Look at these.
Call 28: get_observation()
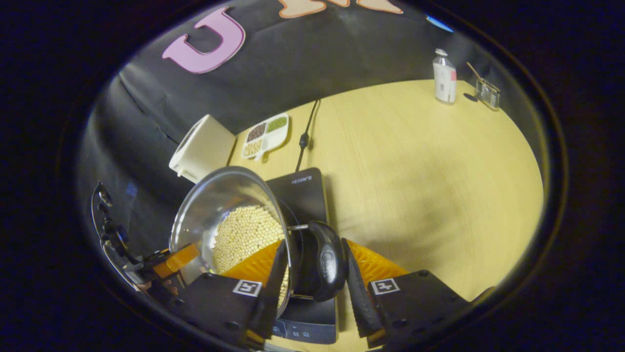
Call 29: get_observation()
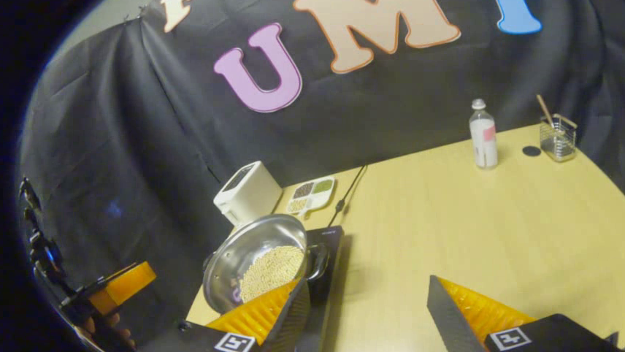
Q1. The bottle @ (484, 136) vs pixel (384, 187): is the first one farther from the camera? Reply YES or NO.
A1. NO.

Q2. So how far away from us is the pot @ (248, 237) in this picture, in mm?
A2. Maybe 471 mm.

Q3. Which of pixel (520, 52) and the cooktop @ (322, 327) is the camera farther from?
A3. It's pixel (520, 52).

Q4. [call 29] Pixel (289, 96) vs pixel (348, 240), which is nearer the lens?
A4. Pixel (348, 240) is nearer.

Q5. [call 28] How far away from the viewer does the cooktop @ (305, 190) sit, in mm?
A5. About 226 mm from the camera.

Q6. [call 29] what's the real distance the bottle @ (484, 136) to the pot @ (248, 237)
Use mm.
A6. approx 589 mm

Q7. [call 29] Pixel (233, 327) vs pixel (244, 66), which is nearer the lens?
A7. Pixel (233, 327), by the look of it.

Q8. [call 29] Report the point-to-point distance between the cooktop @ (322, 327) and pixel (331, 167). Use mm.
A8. Straight line: 606 mm.

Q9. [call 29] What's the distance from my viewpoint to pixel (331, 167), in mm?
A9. Depth: 815 mm.

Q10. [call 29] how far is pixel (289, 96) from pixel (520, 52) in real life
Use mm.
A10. ~708 mm

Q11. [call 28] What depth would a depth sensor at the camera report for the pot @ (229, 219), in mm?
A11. It's 241 mm away.

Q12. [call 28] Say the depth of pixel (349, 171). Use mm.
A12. Close to 282 mm.

